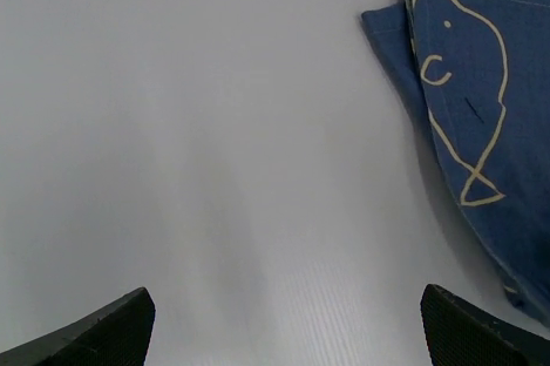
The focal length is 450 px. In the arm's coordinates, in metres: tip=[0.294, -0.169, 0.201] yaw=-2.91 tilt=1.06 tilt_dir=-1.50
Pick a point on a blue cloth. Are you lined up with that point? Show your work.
Blue cloth: at (541, 76)
Going straight down, the gripper lands at: (213, 302)
Offset right in the image ≈ 0.304 m
Offset up in the image ≈ 0.211 m
Image right, in the arm's axes = (cos(yaw), sin(yaw)) = (cos(-2.91), sin(-2.91)) = (-0.973, -0.230)
Image up, in the arm's axes = (-sin(yaw), cos(yaw)) = (0.230, -0.973)
Move = offset right × image right + offset up × image up = 0.304 × (-0.973, -0.230) + 0.211 × (0.230, -0.973) = (-0.247, -0.275) m
New position = tip + move = (0.294, -0.169) + (-0.247, -0.275) = (0.047, -0.444) m
Length of the move = √((-0.247)² + (-0.275)²) = 0.370 m
Lined up (within 0.02 m)? 0.370 ≥ 0.02, so no
